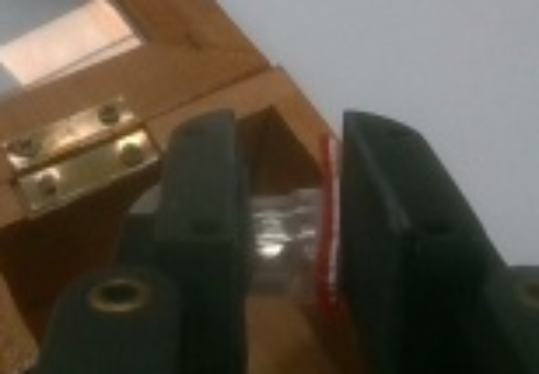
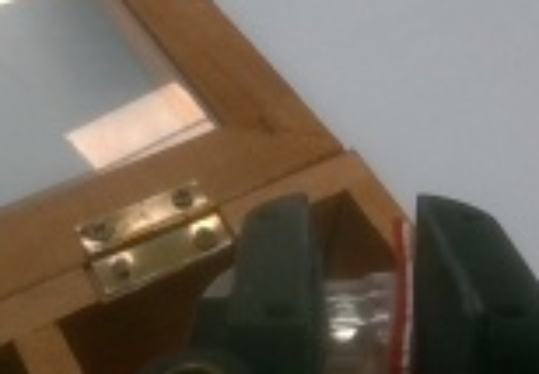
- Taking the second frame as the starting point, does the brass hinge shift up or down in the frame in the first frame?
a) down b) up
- b) up
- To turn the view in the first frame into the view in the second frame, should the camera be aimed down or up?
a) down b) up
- b) up
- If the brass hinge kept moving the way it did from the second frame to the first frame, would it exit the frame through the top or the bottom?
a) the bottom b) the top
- b) the top
